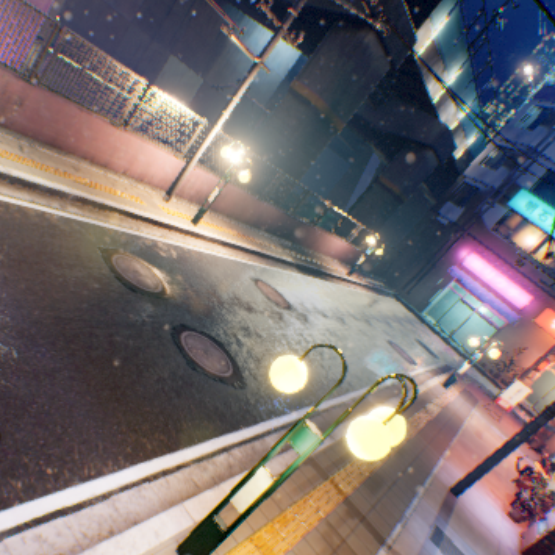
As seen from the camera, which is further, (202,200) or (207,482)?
(202,200)

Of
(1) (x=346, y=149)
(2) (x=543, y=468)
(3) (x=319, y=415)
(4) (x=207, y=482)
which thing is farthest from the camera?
(1) (x=346, y=149)

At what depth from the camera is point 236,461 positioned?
6076mm

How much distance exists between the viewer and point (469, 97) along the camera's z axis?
3223cm

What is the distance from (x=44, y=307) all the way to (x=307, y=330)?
27.3ft

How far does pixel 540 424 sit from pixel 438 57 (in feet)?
69.8

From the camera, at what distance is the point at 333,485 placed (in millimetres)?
6844

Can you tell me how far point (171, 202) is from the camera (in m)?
14.0

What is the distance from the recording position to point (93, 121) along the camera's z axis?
1102 centimetres

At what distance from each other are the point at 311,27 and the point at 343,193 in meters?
47.1

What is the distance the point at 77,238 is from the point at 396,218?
59.3 m

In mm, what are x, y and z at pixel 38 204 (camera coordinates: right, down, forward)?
(-4177, -1262, 8407)

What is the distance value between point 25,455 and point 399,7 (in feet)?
65.6

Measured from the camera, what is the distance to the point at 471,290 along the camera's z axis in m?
33.6

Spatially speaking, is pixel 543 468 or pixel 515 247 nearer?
pixel 543 468

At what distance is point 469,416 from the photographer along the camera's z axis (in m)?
17.4

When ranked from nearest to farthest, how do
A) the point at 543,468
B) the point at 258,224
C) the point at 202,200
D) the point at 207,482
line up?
the point at 207,482 < the point at 543,468 < the point at 202,200 < the point at 258,224

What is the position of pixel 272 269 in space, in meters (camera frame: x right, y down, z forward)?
(-0.23, -0.20, 16.69)

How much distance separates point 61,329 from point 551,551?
9.53 m

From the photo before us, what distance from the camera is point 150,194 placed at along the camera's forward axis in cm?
1318

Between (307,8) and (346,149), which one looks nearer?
(307,8)

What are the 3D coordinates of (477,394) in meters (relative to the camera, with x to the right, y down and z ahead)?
(8.54, 5.19, 22.51)

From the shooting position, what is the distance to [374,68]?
2105 centimetres
